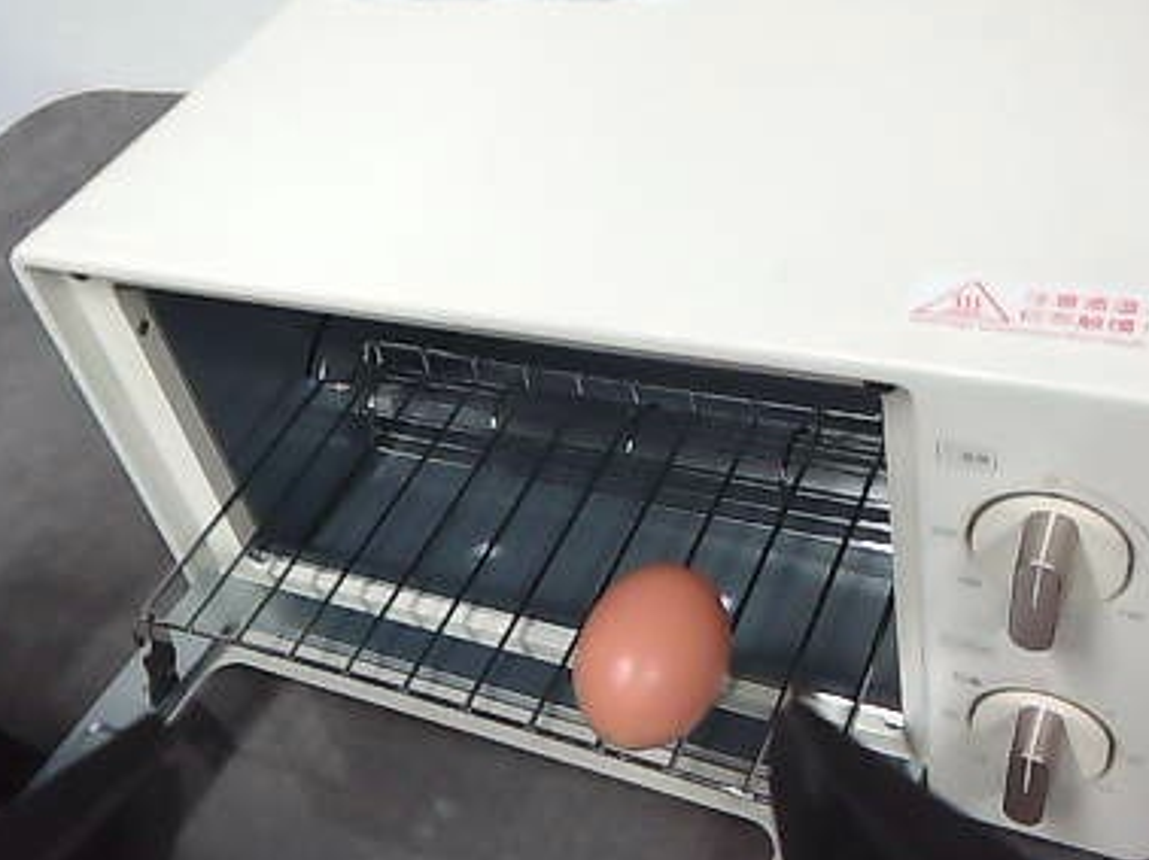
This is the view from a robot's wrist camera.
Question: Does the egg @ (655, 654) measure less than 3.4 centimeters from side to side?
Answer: No.

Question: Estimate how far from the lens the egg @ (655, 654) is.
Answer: Around 39.3 centimeters.

